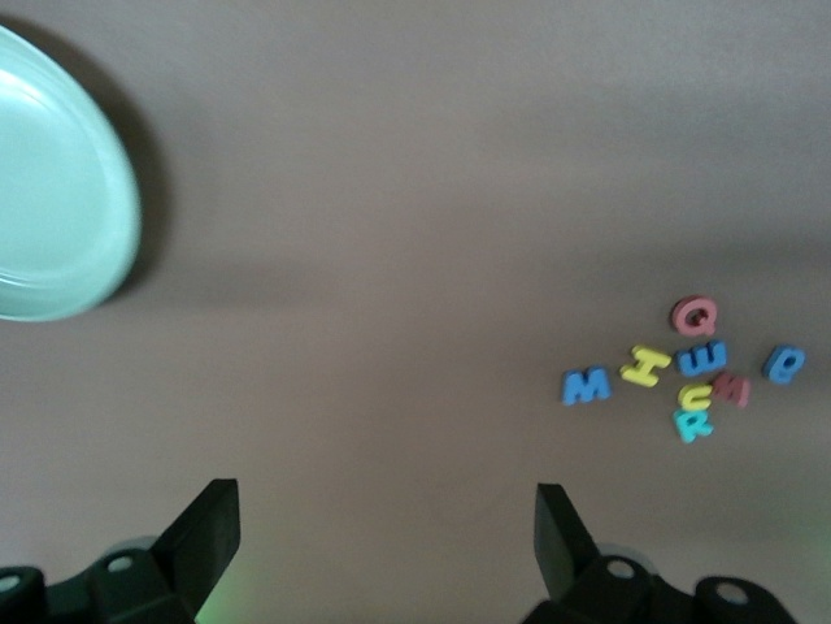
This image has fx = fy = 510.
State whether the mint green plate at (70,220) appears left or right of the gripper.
left
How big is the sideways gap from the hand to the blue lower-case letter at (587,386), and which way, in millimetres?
153 right
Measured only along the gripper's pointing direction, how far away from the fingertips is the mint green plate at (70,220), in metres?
0.200
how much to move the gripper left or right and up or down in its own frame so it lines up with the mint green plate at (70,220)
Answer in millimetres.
237 left, 114 up
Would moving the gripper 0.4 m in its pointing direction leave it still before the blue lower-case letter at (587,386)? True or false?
false
